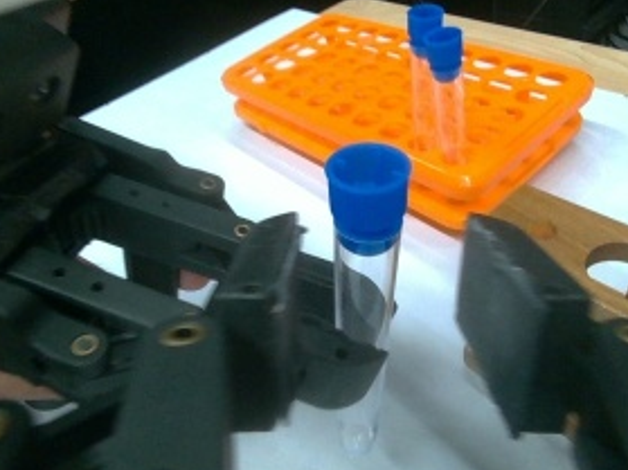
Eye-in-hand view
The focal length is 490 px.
Q: in the frame, does the orange plastic rack at (x=318, y=88) sit left or right of the test tube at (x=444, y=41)?
Options: right | left
A: left
Q: The blue cap at (x=368, y=167) is the goal; which way does the test tube move relative to the camera: farther or closer?
Options: farther | closer
A: closer
Q: Considering only the image's vertical axis, to reach the test tube, which way does the blue cap at (x=368, y=167) need to move?
Options: down | up
A: up
Q: If the fingers spread to 1.6 inches, is the blue cap at (x=368, y=167) narrow enough for them?
Options: Yes | No
A: Yes
Q: If the blue cap at (x=368, y=167) is your reference, is the orange plastic rack at (x=318, y=88) up or down in this image?
Options: up | down
A: up
Q: The orange plastic rack at (x=318, y=88) is fixed in place. Closer to the camera or farther from it: which way does the test tube have to go to reach it?
Options: farther | closer
A: farther
